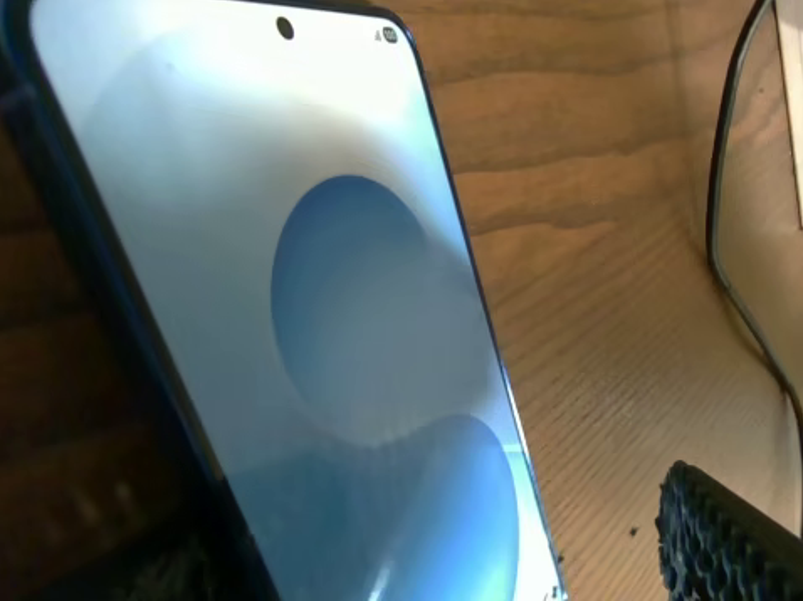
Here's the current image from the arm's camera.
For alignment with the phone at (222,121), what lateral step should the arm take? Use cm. left by 3.5
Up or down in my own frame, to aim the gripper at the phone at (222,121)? up
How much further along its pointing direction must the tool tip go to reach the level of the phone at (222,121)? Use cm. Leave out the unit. 0.9
